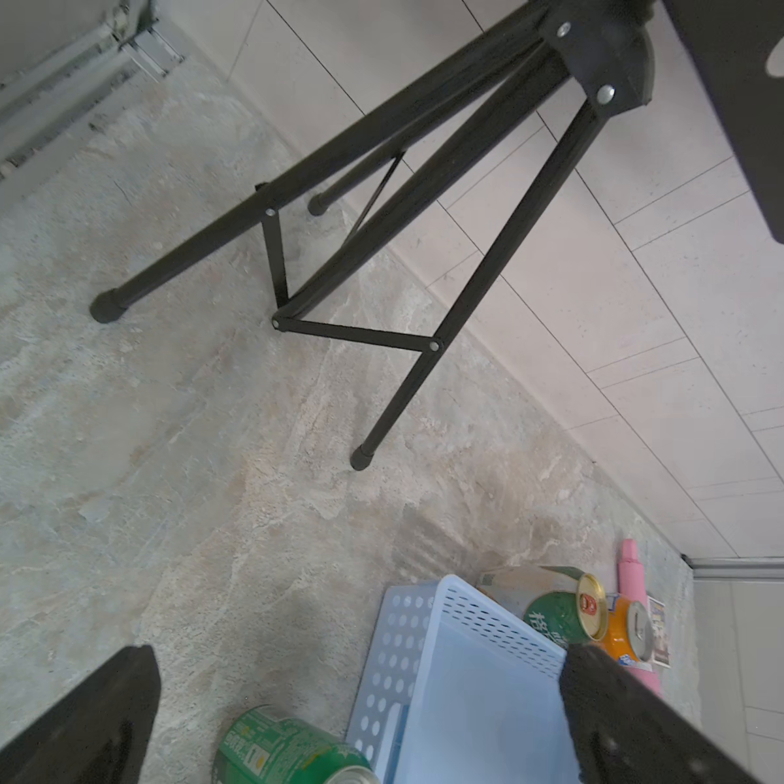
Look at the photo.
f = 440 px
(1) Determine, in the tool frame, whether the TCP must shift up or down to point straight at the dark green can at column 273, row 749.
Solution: down
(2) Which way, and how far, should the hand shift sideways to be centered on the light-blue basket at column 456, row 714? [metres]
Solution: 0.090 m to the right
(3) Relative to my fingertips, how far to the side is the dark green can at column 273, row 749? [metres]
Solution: 0.051 m to the left
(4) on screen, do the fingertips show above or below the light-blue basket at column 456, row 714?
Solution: above
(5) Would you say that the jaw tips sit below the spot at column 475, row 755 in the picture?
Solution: no
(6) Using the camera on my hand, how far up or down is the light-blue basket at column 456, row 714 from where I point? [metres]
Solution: 0.340 m down
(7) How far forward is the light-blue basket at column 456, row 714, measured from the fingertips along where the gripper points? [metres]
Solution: 0.187 m
